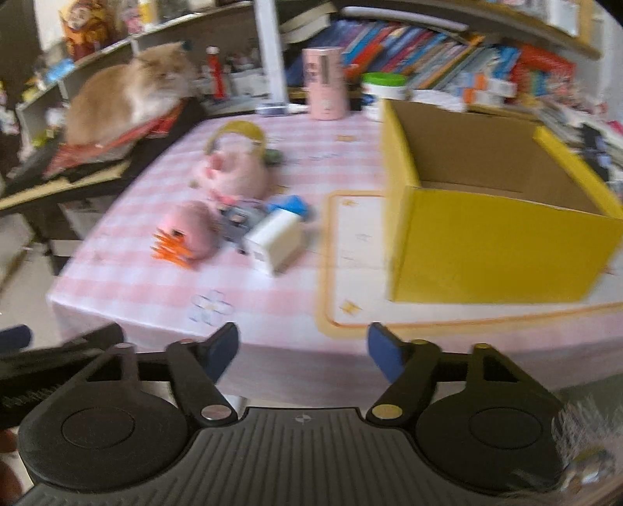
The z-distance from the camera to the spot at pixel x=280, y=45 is 54.1cm.
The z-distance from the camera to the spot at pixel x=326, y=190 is 38.2cm.
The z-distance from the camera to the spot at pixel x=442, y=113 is 30.3cm.
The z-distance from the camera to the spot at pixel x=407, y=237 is 19.4cm.
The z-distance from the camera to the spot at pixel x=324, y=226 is 32.8cm.
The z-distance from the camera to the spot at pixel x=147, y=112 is 55.0cm.
